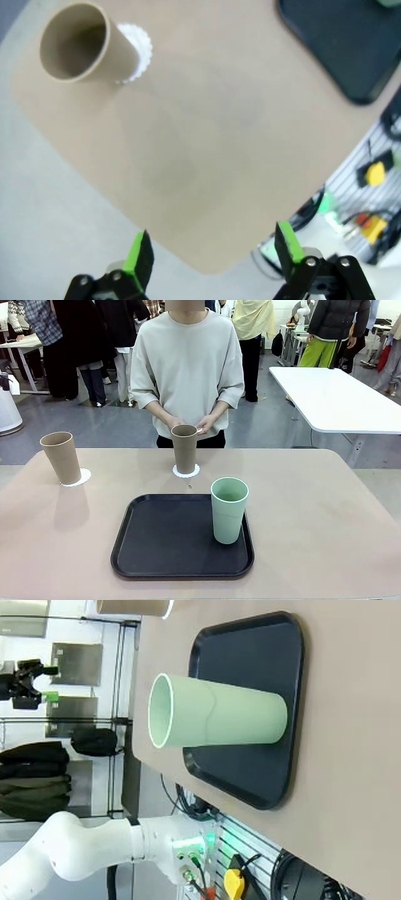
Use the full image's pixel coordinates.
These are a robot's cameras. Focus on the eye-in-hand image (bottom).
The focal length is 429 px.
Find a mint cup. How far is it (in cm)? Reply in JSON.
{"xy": [216, 713], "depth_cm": 47.4}
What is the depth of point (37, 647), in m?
3.71
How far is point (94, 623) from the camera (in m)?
3.90
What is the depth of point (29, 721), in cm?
387.8
